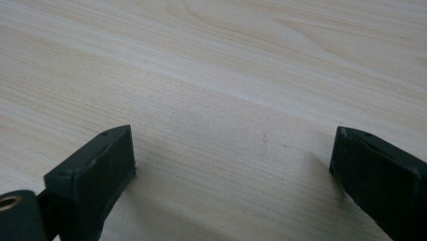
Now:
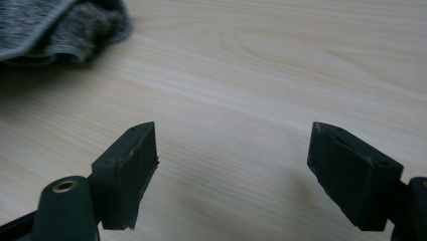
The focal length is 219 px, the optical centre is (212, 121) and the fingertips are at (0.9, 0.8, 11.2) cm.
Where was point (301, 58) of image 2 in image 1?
[250, 26]
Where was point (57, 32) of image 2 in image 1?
out of view
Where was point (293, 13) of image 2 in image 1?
out of view
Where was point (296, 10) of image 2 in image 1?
out of view
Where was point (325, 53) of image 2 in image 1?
[275, 22]
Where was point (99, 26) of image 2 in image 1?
out of view
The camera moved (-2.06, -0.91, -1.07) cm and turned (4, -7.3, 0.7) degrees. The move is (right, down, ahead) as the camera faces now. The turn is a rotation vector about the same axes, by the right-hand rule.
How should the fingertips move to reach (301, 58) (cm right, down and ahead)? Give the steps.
Same point in image 1: (250, 26)
Lens distortion: small
With the camera's turn undone = (250, 26) rotated by (-4, 7.3, -0.7) degrees = (277, 41)
Shift in x = 277 − 301 = -24 px
Pixels from centre = 277 − 212 = 65 px
Depth = (focal length × move right − pixels from centre × move ahead) ÷ shift = (219 × (-2.06) − 65 × (-1.07)) ÷ (-24) = (-451.14 − (-69.55)) ÷ (-24) = -381.59 ÷ (-24) = 15.9 cm
Right of the camera = (x − centre x) × depth ÷ focal length = (301 − 212) × 15.9 ÷ 219 = 6.5 cm
Down from the camera = (y − centre y) × depth ÷ focal length = (58 − 121) × 15.9 ÷ 219 = -4.6 cm
Offset = (right, down, depth) − fingertips = (6.5, -4.6, 15.9) − (0.9, 0.8, 11.2) = (5.6, -5.4, 4.7) cm
Would closing now pinch that exact spot? no
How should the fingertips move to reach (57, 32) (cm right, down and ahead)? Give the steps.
Same point in image 1: out of view, so can't triangulate
Depth ≈ 14.3 cm
Right of the camera = (x − centre x) × depth ÷ focal length = (57 − 212) × 14.3 ÷ 219 = -10.1 cm
Down from the camera = (y − centre y) × depth ÷ focal length = (32 − 121) × 14.3 ÷ 219 = -5.8 cm
Offset = (right, down, depth) − fingertips = (-10.1, -5.8, 14.3) − (0.9, 0.8, 11.2) = (-11.0, -6.6, 3.1) cm
Would closing now pinch that exact spot? no
